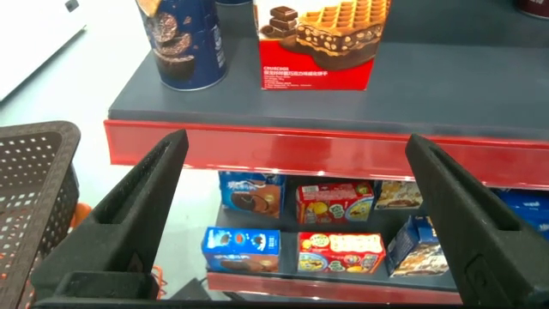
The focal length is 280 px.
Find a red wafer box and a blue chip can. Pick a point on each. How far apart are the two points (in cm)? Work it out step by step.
Red wafer box: at (322, 43), depth ≈ 22.2 cm
Blue chip can: at (185, 43), depth ≈ 22.7 cm
Difference in the image plane ≈ 11.0 cm
Depth difference = 22.7 − 22.2 = 0.5 cm
Straight-line distance = √(difference in the image plane² + depth difference²) = √(11.0² + 0.5²) = 11.0 cm
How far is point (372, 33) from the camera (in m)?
0.214
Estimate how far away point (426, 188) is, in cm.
11.1
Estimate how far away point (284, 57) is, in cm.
23.2
